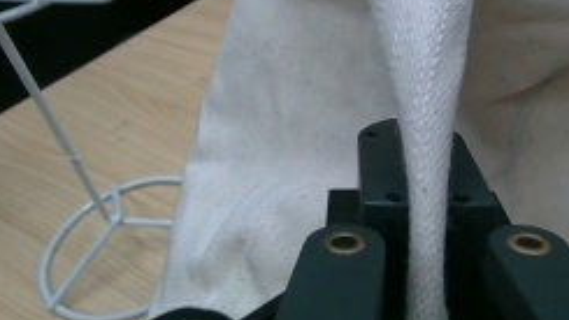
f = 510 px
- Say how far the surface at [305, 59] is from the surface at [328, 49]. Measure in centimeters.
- 0.9 cm
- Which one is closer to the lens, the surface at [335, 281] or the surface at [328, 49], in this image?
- the surface at [335, 281]
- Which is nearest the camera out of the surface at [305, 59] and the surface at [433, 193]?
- the surface at [433, 193]
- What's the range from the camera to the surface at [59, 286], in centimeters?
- 39.6 cm
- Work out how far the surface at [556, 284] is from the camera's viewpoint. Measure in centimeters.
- 5.8 cm
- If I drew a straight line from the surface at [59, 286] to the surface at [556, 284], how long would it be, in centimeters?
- 39.6 cm
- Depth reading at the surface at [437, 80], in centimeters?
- 8.2 cm
